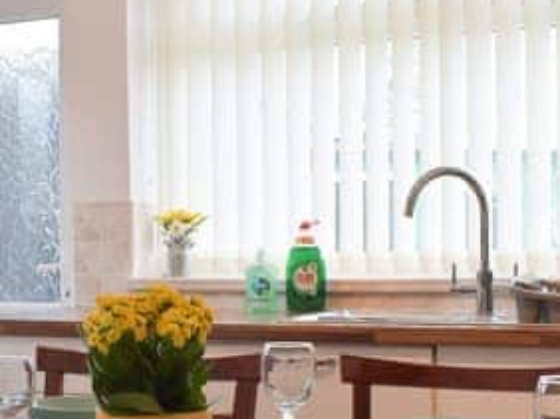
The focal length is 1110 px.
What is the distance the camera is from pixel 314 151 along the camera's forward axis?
3.56m

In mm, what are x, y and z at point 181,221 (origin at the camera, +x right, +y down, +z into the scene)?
(-316, 38, 3572)

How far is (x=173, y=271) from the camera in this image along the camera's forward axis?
3623 mm

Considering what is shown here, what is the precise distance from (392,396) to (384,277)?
831 millimetres

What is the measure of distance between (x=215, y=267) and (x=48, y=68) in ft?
3.27

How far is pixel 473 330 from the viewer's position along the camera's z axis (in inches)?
103

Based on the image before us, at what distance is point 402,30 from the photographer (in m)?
3.48

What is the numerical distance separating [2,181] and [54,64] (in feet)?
1.54

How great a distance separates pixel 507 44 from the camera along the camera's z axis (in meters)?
3.37

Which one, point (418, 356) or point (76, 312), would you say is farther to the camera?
point (76, 312)

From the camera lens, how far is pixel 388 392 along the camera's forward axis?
2.66 meters

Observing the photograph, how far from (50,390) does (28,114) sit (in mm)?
2067

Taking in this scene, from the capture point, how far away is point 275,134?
11.9 feet

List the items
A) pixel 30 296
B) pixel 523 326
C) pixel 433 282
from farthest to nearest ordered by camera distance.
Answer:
pixel 30 296, pixel 433 282, pixel 523 326

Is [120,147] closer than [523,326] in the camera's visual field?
No

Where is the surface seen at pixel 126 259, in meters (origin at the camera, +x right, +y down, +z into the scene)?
(-0.51, 0.16, 3.66)

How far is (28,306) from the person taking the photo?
13.0 ft

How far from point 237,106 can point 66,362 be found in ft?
5.57

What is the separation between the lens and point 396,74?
3.48 meters

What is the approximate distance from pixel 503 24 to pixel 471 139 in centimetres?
34

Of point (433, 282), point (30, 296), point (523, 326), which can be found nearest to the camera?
point (523, 326)

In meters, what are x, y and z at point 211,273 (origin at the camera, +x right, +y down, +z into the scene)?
(-0.23, 0.21, 3.66)
